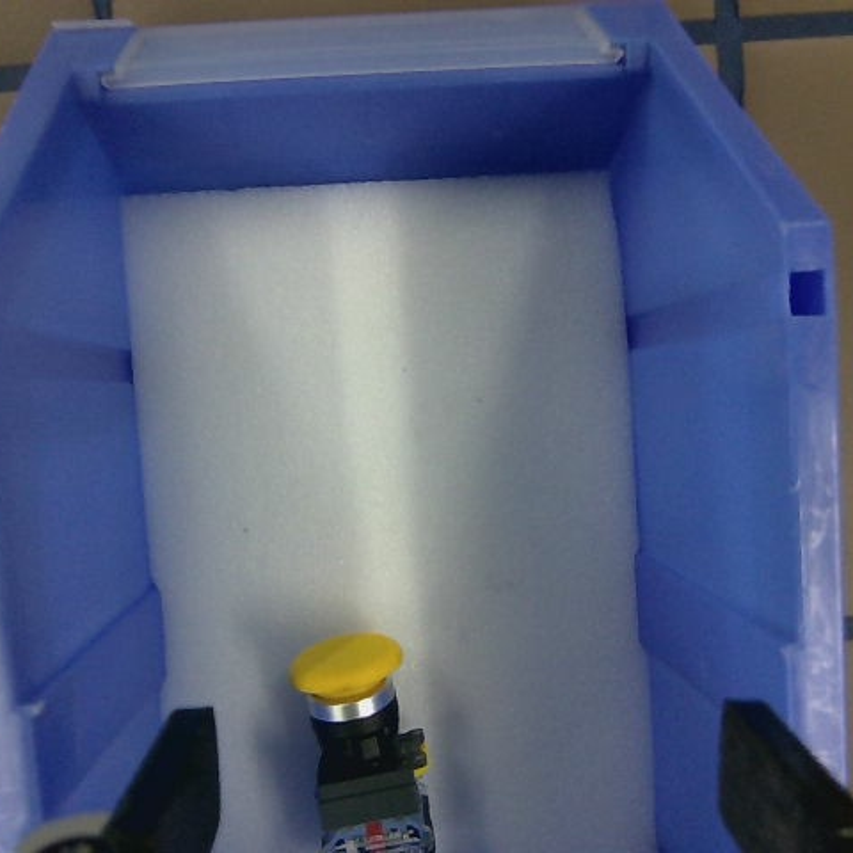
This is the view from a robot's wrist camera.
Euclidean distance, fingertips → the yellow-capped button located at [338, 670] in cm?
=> 11.8 cm.
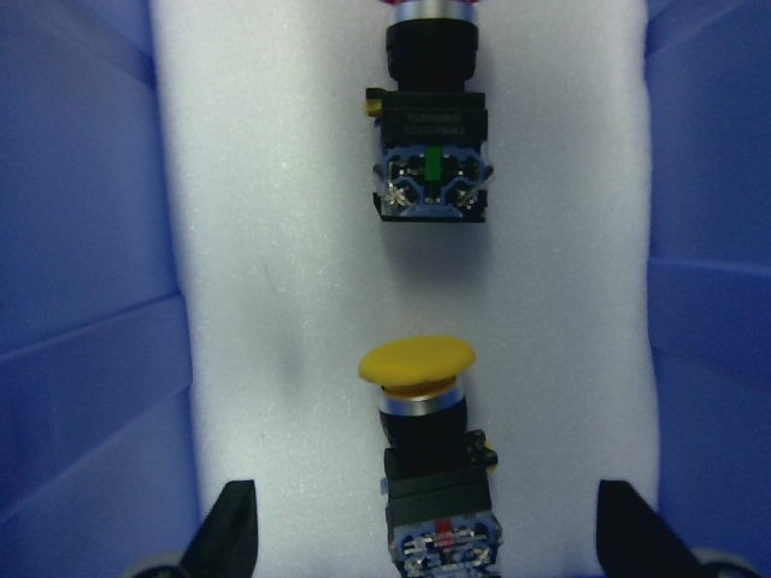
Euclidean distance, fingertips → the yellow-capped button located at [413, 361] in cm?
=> 4.3 cm.
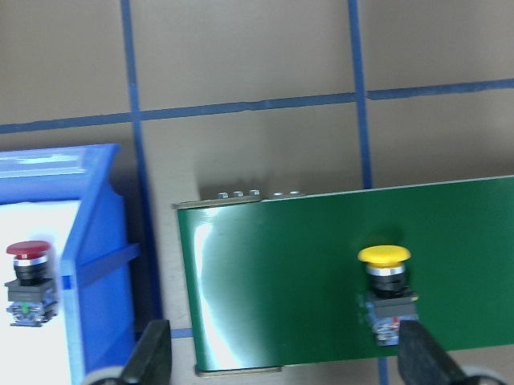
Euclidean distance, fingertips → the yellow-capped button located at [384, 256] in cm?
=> 18.3 cm.
